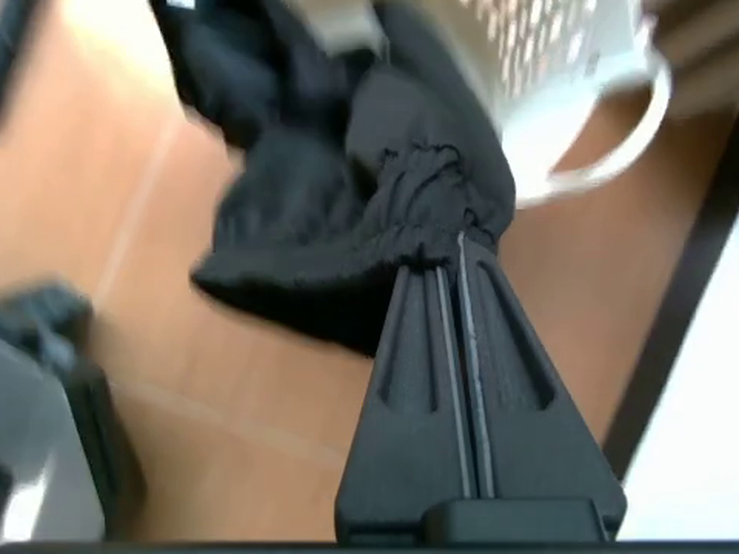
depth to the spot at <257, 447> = 75.1 cm
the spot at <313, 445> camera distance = 75.7 cm
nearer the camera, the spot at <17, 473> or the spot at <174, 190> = the spot at <17, 473>
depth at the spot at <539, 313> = 78.2 cm
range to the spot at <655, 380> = 76.2 cm
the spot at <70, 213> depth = 71.9 cm
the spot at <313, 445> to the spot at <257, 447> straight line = 8.1 cm
